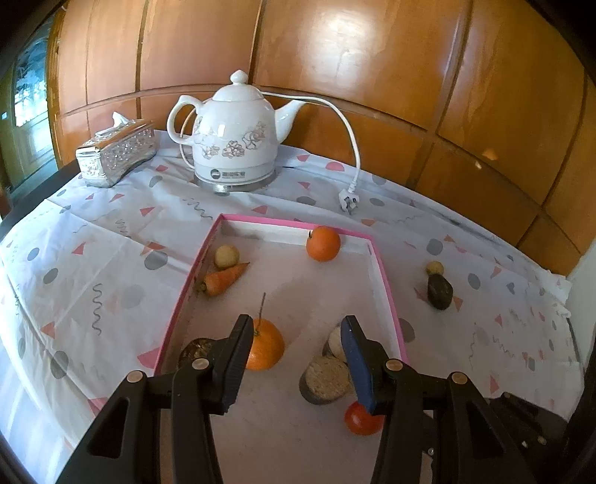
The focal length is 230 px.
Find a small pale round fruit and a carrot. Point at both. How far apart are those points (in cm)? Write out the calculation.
Small pale round fruit: pixel (226, 256), depth ≈ 22.2 cm
Carrot: pixel (223, 279), depth ≈ 20.7 cm
Offset in the image plane ≈ 2.2 cm
Depth offset = 22.2 - 20.7 = 1.5 cm
Distance = √(offset in the image plane² + depth offset²) = √(2.2² + 1.5²) = 2.7 cm
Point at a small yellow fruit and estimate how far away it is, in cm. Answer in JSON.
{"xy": [435, 267], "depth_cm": 28.1}
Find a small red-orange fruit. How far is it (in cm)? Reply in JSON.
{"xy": [361, 419], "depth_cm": 12.7}
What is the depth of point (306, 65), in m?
0.326
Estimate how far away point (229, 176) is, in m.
0.334
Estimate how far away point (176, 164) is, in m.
0.403
